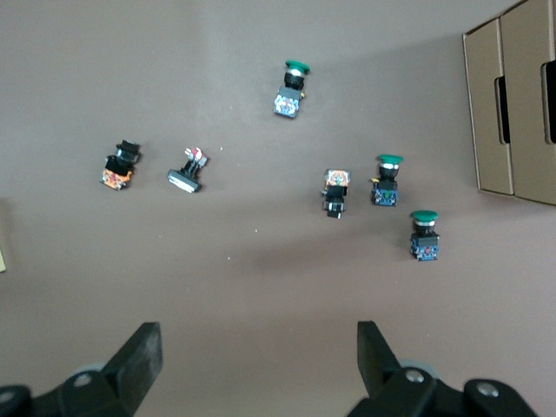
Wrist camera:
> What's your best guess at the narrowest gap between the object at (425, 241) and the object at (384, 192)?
3.5 centimetres
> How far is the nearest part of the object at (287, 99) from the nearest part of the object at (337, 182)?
9.4 centimetres
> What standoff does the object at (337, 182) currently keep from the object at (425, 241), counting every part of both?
10.8 centimetres
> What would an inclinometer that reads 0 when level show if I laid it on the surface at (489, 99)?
88°
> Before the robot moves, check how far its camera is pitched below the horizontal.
79°
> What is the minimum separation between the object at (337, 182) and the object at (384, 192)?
3.4 centimetres
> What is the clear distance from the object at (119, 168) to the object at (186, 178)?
5.4 centimetres
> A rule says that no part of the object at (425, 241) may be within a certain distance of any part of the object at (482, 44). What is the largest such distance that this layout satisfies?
8.0 centimetres
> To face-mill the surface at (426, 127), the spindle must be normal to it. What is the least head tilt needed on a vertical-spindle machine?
0°
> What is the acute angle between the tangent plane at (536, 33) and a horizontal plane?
90°
